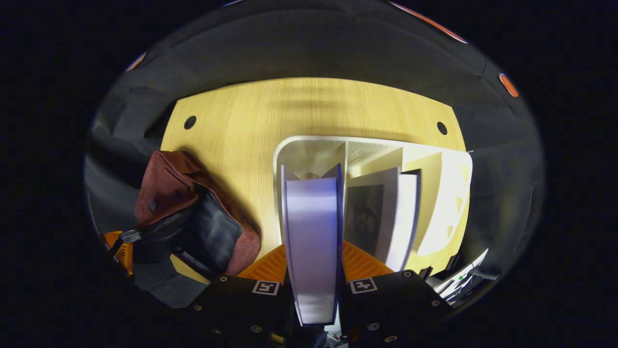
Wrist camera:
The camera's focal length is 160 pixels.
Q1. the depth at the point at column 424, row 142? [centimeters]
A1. 37.1 cm

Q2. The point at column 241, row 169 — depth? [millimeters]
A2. 366 mm

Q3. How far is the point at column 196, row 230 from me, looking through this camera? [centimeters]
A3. 30.0 cm

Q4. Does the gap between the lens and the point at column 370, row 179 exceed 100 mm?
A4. Yes

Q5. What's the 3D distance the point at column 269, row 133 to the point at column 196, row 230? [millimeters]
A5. 339 mm

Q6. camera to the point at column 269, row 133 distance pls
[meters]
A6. 0.367 m

